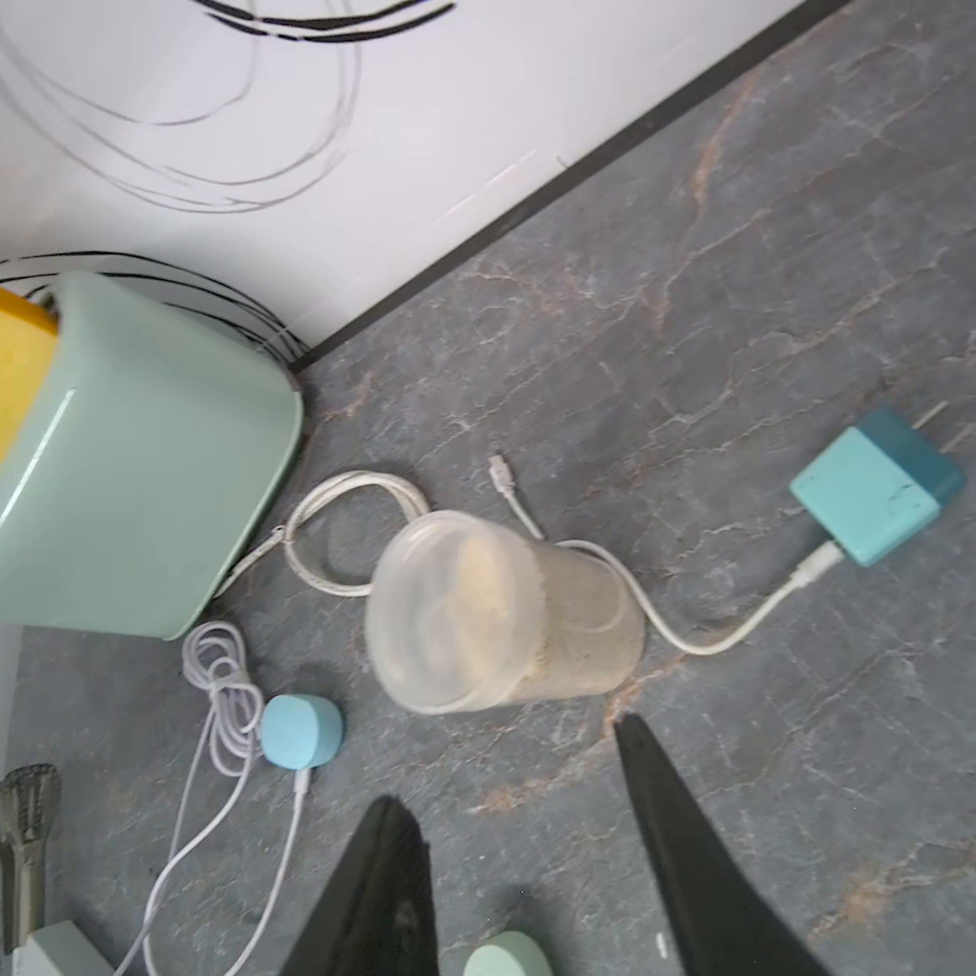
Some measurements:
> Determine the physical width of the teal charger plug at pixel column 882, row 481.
Approx. 5.6 centimetres
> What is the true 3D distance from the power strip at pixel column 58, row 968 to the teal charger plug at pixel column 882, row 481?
Approx. 54.9 centimetres
